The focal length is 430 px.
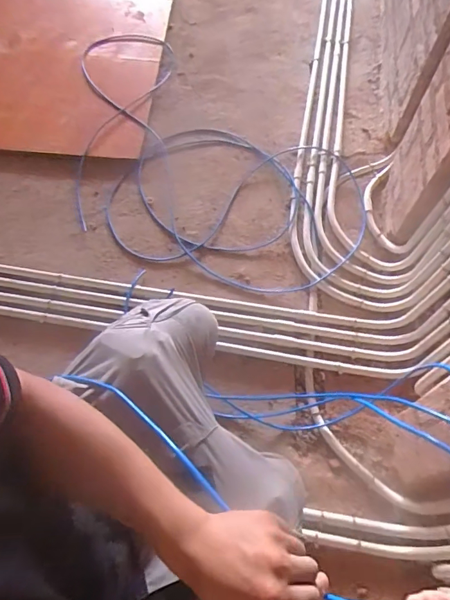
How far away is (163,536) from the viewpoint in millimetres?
399

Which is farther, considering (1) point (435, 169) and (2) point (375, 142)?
(2) point (375, 142)

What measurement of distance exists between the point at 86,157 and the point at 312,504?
1.168 m

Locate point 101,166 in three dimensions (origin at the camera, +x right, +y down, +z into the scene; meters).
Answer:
(-0.384, -0.414, 1.324)

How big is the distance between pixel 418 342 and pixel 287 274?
36.5cm

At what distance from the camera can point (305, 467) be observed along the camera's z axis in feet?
3.022

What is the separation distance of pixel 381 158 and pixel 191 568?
1.328 metres

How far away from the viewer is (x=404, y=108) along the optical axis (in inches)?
49.49

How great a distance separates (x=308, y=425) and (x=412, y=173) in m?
0.686

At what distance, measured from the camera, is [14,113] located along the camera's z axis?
1.496 meters

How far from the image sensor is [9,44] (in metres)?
1.667

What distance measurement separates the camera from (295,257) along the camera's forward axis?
3.856 ft

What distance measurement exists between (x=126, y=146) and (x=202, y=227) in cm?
39.8

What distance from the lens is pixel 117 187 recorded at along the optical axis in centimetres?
128.2

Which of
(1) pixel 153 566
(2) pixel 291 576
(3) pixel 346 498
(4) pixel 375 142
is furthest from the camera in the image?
(4) pixel 375 142

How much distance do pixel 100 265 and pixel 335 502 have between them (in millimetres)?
803

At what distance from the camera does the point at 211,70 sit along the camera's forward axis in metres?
1.647

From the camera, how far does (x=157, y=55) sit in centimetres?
164.8

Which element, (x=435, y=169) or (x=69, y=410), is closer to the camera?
(x=69, y=410)

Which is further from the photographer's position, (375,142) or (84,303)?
(375,142)

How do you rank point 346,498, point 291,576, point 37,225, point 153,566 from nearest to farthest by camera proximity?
point 291,576, point 153,566, point 346,498, point 37,225

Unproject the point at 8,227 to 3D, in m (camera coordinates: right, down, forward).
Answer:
(-0.628, -0.209, 1.235)

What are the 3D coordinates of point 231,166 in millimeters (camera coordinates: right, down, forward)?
(22, -435, 1383)
